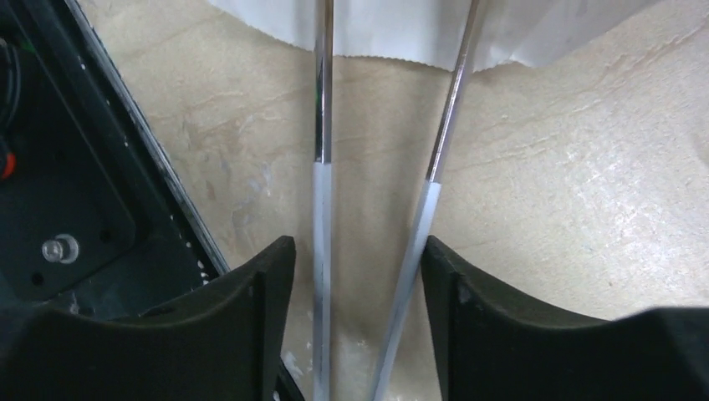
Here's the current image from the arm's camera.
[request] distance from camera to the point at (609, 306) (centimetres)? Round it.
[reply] Around 14 centimetres
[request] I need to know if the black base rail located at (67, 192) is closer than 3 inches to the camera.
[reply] Nope
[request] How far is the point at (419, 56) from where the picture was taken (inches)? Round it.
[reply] Around 6 inches
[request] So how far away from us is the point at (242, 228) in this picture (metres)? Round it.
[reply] Around 0.16 metres
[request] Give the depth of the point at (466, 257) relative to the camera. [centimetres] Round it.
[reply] Around 15 centimetres
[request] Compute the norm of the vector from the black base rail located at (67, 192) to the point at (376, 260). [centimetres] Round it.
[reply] Around 14 centimetres
